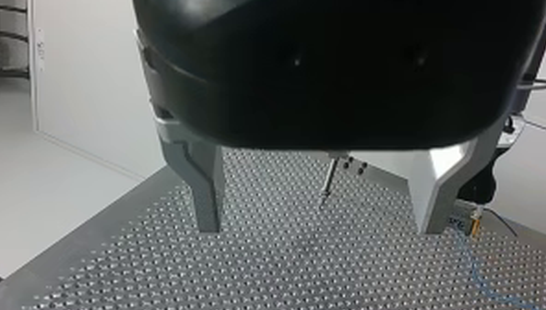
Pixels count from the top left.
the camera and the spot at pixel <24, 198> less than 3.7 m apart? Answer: Yep.
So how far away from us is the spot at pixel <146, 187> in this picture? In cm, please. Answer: Its depth is about 88.3 cm.
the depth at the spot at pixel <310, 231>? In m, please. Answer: Somewhere near 0.873 m.
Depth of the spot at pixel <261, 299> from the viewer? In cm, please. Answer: 72.4 cm.
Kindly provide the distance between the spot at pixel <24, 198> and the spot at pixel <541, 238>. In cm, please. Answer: About 156.3 cm.
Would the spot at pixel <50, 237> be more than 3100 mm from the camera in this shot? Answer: Nope.
